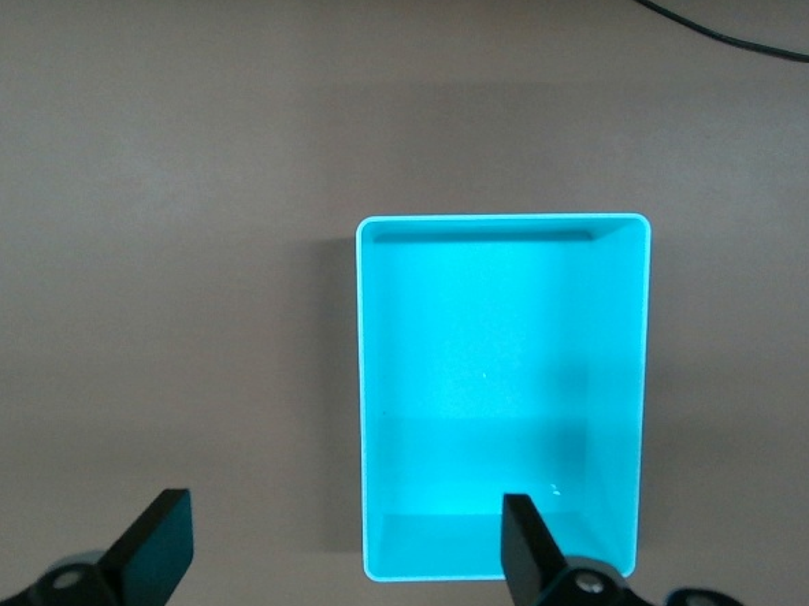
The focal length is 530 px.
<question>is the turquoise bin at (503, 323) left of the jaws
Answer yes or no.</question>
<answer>no</answer>
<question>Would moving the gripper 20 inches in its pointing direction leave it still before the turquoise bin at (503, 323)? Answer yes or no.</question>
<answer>no</answer>
